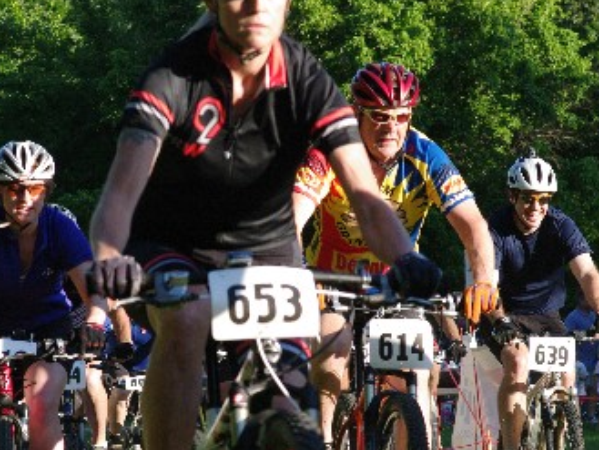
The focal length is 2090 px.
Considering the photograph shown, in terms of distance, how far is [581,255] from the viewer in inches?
456

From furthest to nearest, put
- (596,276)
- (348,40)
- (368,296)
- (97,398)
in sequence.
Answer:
(348,40) > (97,398) > (596,276) > (368,296)

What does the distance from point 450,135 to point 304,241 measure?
3806 cm

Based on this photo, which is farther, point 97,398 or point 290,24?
point 290,24

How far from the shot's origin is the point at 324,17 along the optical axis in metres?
47.4

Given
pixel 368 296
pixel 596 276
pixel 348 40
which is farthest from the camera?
pixel 348 40

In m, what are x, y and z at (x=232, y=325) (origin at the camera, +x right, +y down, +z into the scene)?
(-0.18, 0.26, 5.48)

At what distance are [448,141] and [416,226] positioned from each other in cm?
3957

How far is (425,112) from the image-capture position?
160 ft

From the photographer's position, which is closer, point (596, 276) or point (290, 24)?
point (596, 276)

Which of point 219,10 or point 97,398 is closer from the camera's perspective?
point 219,10

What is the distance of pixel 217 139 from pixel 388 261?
63 cm

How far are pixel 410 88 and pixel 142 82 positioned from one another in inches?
130

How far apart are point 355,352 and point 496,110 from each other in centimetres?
4152

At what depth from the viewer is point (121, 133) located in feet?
19.4

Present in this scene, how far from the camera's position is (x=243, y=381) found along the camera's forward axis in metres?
5.67

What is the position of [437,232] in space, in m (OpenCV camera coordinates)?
(3.14, 0.17, 47.42)

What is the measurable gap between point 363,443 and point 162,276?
291cm

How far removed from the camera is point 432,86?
50046mm

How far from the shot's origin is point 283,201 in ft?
21.0

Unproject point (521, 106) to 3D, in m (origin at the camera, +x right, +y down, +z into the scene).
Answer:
(5.40, -2.88, 50.80)

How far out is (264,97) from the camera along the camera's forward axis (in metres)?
6.10

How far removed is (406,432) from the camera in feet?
25.2
